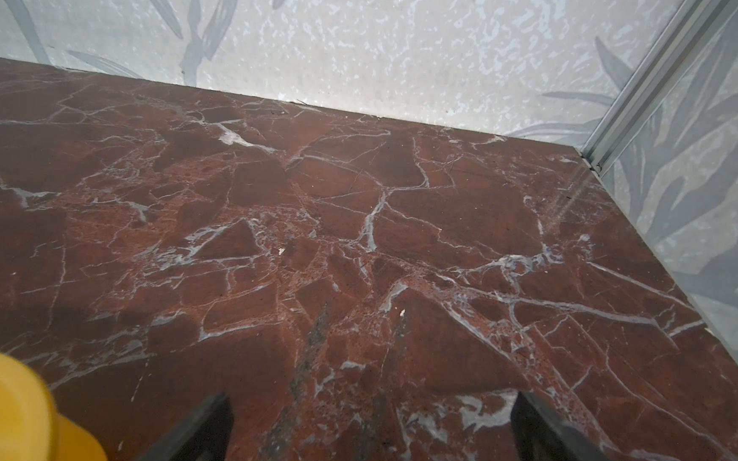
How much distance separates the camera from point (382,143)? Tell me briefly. Estimated at 34.7 cm.
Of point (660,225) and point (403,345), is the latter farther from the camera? Nope
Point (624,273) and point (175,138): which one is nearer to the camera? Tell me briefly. Should be point (624,273).
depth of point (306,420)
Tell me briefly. The depth is 14.9 cm.
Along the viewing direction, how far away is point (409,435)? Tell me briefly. Roughly 15.1 cm from the viewpoint.
